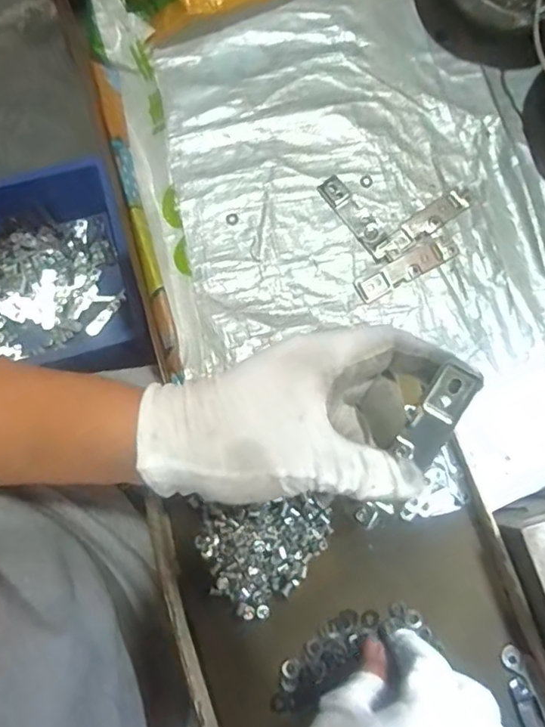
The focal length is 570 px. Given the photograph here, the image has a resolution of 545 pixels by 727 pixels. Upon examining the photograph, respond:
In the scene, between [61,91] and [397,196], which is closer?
[397,196]

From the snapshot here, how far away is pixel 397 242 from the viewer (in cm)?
45.9

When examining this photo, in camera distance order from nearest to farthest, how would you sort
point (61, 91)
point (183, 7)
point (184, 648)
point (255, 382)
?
1. point (255, 382)
2. point (184, 648)
3. point (183, 7)
4. point (61, 91)

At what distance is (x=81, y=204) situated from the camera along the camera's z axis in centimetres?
109.2

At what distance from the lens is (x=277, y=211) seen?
46.2 cm

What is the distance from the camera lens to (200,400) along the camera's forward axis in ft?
0.831

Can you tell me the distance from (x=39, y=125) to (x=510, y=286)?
1153 millimetres

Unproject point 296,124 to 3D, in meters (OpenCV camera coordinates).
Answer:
(0.021, -0.205, 0.477)

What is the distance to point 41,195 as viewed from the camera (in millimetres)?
1033

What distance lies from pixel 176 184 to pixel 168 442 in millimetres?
281

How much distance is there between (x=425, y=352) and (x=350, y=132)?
0.285 meters

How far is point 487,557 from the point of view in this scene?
350mm

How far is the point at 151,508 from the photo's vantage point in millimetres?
336

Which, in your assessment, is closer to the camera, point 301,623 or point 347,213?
point 301,623

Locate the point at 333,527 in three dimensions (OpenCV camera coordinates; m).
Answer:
(0.037, 0.099, 0.351)

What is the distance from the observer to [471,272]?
18.10 inches

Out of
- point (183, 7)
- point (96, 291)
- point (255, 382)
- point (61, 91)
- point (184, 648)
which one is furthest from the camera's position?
point (61, 91)

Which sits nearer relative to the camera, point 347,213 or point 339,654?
point 339,654

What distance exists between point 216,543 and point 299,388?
13.3 cm

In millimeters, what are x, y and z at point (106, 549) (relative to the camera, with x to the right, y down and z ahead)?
(-115, 129, 393)

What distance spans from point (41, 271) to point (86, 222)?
0.135m

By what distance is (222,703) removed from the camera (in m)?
0.324

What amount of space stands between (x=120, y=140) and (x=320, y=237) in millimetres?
181
